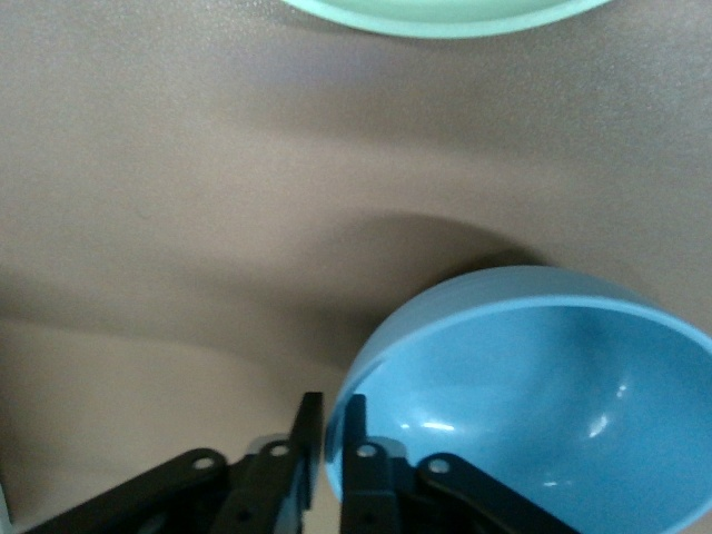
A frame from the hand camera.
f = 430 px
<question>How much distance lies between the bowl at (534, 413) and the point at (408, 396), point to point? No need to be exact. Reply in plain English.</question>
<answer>Looks like 0.06 meters.</answer>
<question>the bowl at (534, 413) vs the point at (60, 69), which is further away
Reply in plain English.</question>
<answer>I think the bowl at (534, 413).</answer>
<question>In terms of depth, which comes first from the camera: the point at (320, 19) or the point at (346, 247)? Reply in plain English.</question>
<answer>The point at (320, 19) is nearer.</answer>
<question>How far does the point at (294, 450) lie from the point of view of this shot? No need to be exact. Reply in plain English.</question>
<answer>The depth is 0.12 meters.</answer>
